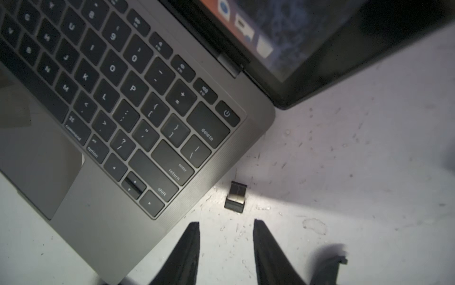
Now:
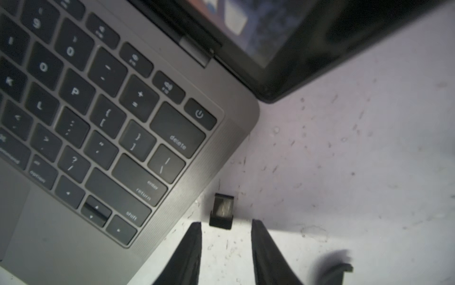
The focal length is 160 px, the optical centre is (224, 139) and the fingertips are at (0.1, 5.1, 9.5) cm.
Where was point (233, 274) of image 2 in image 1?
[239, 255]
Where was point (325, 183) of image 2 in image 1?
[326, 181]
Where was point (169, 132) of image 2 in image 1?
[201, 126]
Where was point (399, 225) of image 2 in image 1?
[391, 226]
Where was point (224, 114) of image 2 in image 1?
[246, 115]
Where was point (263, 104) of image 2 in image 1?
[278, 110]
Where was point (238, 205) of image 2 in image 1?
[250, 193]
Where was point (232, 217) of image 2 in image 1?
[244, 203]
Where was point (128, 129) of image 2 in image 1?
[169, 120]
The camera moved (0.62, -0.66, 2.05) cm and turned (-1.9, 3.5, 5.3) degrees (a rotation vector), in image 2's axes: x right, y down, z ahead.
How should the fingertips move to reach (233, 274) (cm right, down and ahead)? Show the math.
Match in image 1: (239, 255)
Lens distortion: small
With the camera's turn undone = (239, 255) rotated by (1.9, -3.5, -5.3) degrees = (239, 245)
Shift in y = 245 - 274 = -29 px
Pixels from centre = 245 - 139 = 106 px
Depth = (focal length * move down - pixels from centre * move ahead) / shift = (160 * (-0.66) - 106 * 2.05) / (-29) = (-105.6 - 217.3) / (-29) = -322.9 / (-29) = 11.1 cm
Right of the camera: about 0.6 cm
Down from the camera: about 8.8 cm
From the fingertips = (right, down, depth) - fingertips = (0.6, 8.8, 11.1) - (0.1, 5.1, 9.5) = (0.5, 3.7, 1.6) cm
Between the fingers? no
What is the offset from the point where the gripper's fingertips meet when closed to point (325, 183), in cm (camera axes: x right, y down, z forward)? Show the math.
Match in image 1: (326, 181)
Lens distortion: small
With the camera's turn undone = (326, 181) rotated by (1.9, -3.5, -5.3) degrees = (315, 165)
Shift in y = 165 - 183 = -18 px
Pixels from centre = 165 - 139 = 26 px
Depth = (focal length * move down - pixels from centre * move ahead) / shift = (160 * (-0.66) - 26 * 2.05) / (-18) = (-105.6 - 53.3) / (-18) = -158.9 / (-18) = 8.8 cm
Right of the camera = (x - centre x) * depth / focal length = (325 - 224) * 8.8 / 160 = 5.6 cm
Down from the camera = (y - centre y) * depth / focal length = (183 - 139) * 8.8 / 160 = 2.4 cm
From the fingertips = (right, down, depth) - fingertips = (5.6, 2.4, 8.8) - (0.1, 5.1, 9.5) = (5.5, -2.7, -0.7) cm
Between the fingers? no
